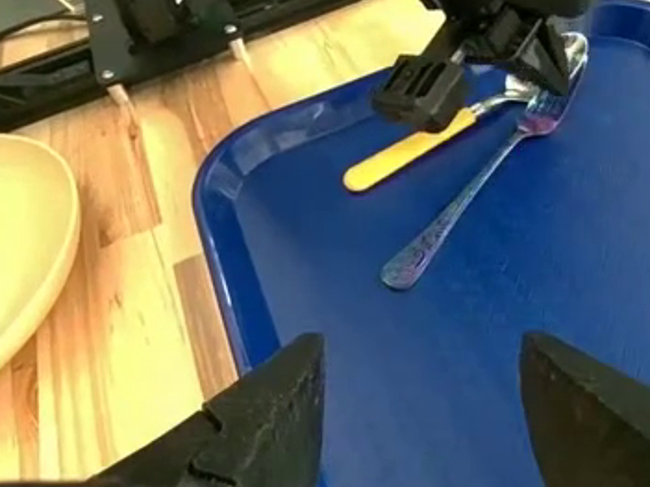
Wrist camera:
Input: Which one is more in the foreground, pixel (362, 445) or pixel (50, 436)?
Output: Closer: pixel (362, 445)
Input: Is it pixel (645, 191) or pixel (387, 432) that's farther from the camera?
Output: Probably pixel (645, 191).
Input: Pixel (223, 415) — depth?
Output: Roughly 2.8 in.
Input: What distance separates pixel (417, 386) from the camera?
Output: 11.3 in or so.
Input: Depth of pixel (554, 399) from the viewer?
Output: It's 3.4 in away.
Input: Straight-line distance, pixel (387, 432) to pixel (645, 191)?
Output: 7.9 in or so.
Input: Measure the straight-line distance from pixel (50, 436) to pixel (554, 399).
Output: Best guess: 11.9 in.
